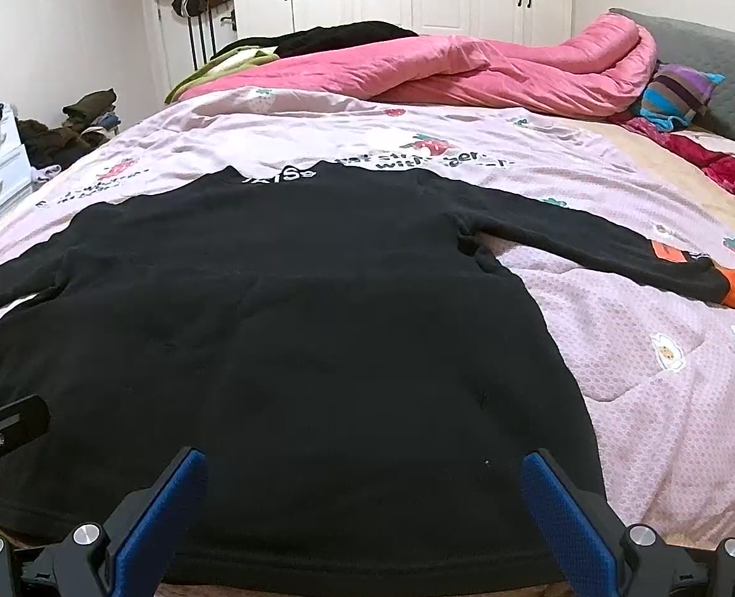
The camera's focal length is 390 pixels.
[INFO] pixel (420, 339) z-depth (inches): 8.4
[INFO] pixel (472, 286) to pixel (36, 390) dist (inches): 12.1
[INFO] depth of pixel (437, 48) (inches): 35.7
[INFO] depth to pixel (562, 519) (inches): 2.9
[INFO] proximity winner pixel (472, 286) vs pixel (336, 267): pixel (472, 286)
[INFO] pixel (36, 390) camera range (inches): 7.4
